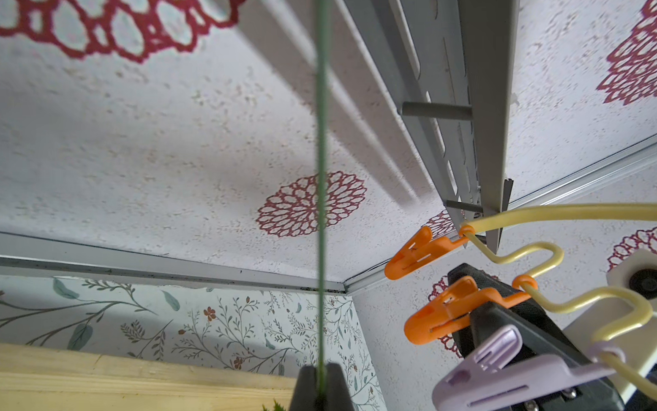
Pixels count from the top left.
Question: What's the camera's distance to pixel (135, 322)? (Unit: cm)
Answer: 29.6 cm

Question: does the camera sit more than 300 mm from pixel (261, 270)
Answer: yes

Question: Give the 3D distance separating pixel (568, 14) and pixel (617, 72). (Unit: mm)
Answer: 180 mm

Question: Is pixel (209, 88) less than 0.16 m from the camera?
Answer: no

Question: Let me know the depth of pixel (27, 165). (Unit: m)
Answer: 0.213 m

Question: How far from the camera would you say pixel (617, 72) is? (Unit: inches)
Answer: 14.4 in

